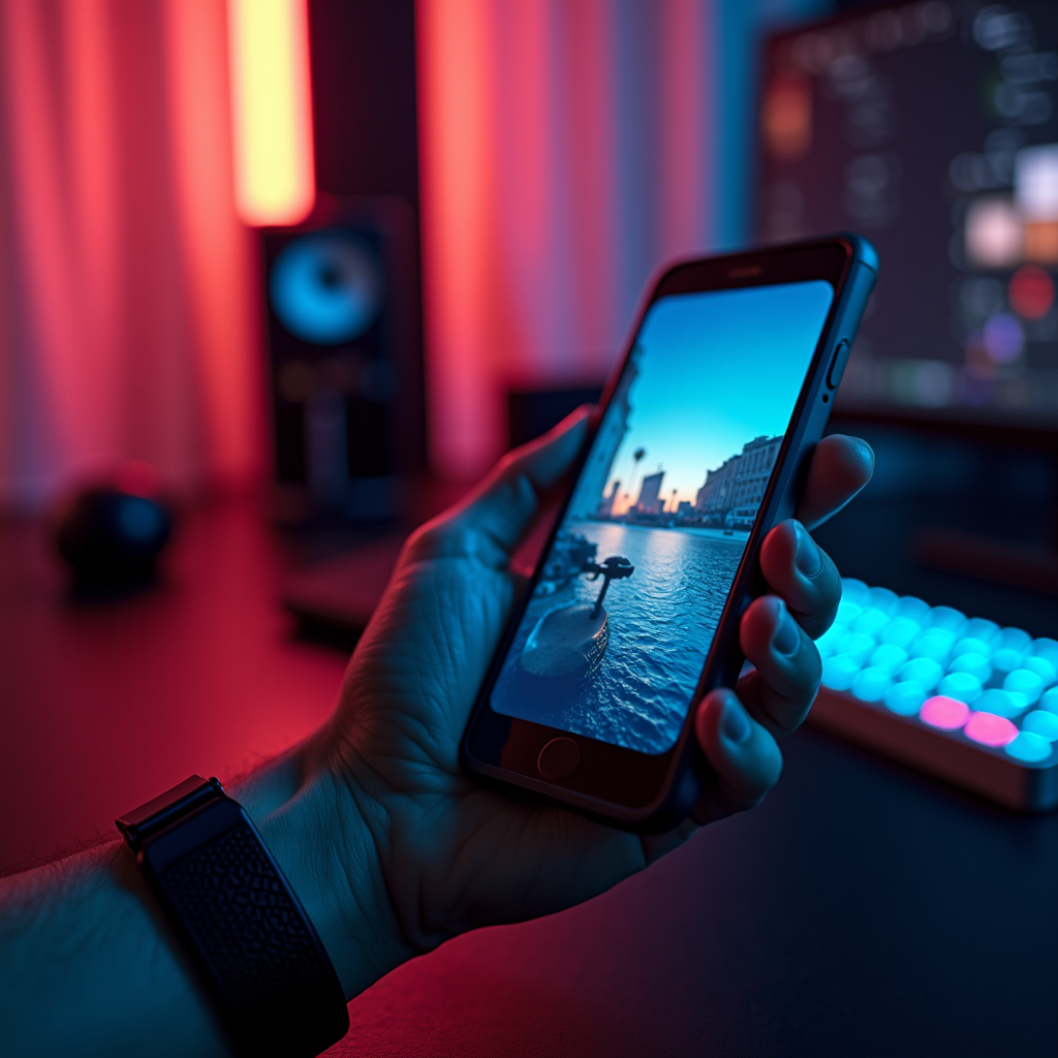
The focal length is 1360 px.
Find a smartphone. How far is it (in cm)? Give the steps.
Position in the image: (668, 531)
Endpoints: (555, 802), (796, 244)
Span in pixels = √((796 − 555)² + (802 − 244)²) = 608 px
True span ≈ 13.7 cm
Depth = focal length × true span / span in pixels = 1360 × 13.7 / 608 = 30.6 cm
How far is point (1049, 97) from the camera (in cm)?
44.2
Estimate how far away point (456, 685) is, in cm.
31.4
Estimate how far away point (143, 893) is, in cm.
26.7
